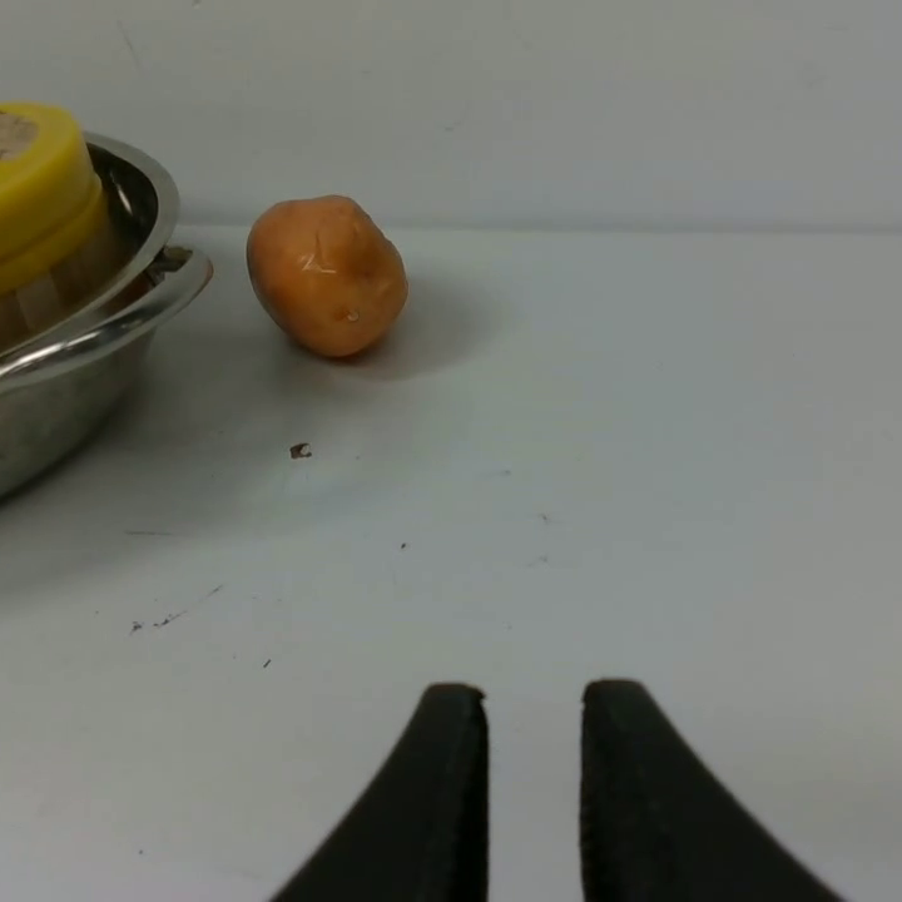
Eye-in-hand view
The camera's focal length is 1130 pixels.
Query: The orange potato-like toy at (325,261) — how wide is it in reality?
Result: 7.1 centimetres
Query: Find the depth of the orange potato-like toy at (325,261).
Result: 44.5 centimetres
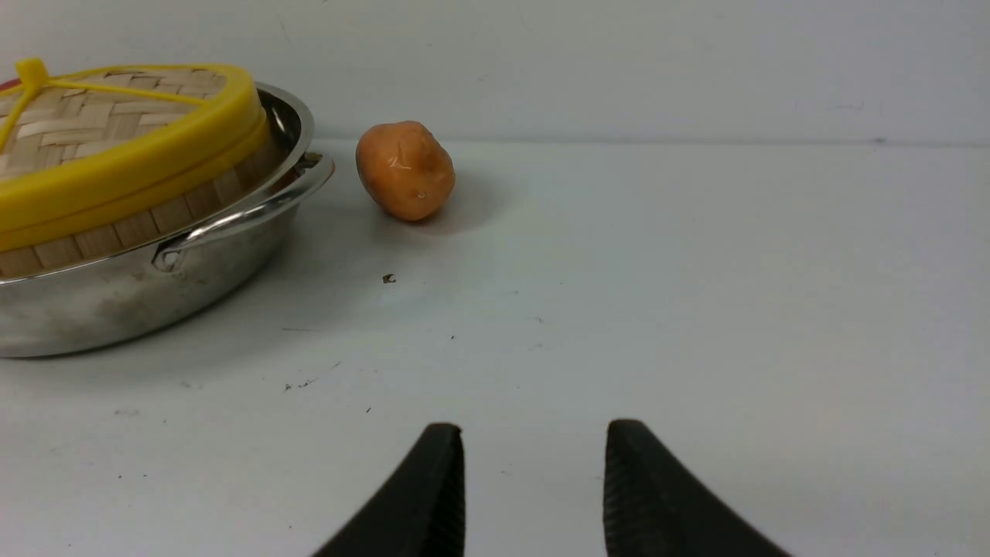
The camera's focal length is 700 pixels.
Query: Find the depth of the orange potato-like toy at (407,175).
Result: 44.5 centimetres
